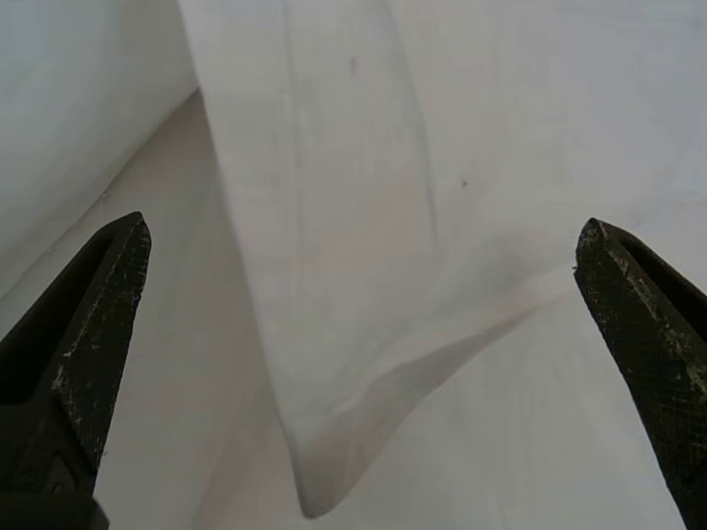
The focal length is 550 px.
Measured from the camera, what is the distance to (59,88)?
0.142m

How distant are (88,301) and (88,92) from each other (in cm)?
8.8

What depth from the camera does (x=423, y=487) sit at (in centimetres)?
17.8

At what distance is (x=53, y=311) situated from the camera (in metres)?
0.085

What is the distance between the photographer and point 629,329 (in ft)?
0.338

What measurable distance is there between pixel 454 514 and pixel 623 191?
167mm

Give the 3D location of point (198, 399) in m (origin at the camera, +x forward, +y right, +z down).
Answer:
(0.179, -0.051, 0.044)

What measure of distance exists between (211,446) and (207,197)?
93mm

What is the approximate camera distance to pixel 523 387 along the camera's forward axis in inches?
7.86

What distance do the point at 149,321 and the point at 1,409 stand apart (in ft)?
0.399

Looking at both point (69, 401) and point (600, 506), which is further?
point (600, 506)

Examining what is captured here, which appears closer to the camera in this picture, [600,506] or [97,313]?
[97,313]

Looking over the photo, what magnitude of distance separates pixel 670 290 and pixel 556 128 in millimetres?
176

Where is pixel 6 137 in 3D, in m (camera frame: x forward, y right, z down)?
(0.134, -0.088, -0.032)

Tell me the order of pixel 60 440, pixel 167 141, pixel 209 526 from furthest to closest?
pixel 167 141 → pixel 209 526 → pixel 60 440

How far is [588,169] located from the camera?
257mm

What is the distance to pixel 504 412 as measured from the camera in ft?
0.638

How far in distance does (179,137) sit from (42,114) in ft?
0.278

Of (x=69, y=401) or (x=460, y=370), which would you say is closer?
(x=69, y=401)

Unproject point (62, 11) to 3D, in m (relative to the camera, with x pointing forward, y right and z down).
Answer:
(0.135, -0.074, -0.065)

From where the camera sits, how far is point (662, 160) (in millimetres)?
273

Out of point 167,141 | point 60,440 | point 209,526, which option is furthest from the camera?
point 167,141

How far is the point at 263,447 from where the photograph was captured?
0.578ft
